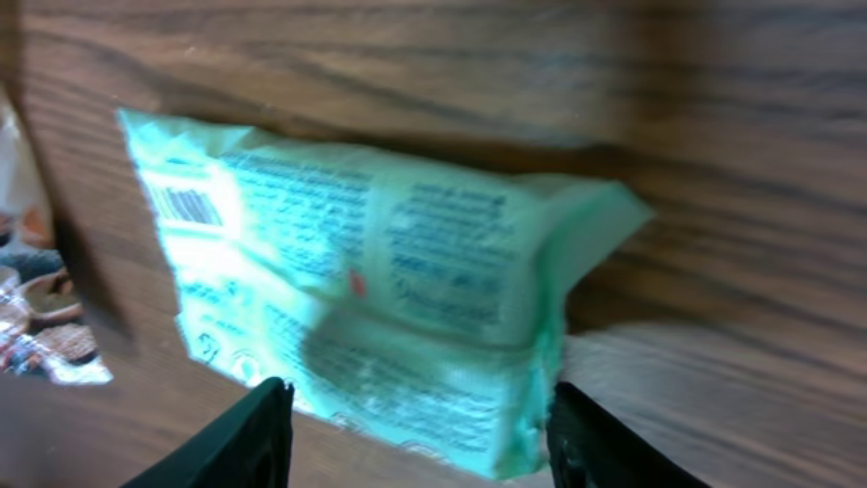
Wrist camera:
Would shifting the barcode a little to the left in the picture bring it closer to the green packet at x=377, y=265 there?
no

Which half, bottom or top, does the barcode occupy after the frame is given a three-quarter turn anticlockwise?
top

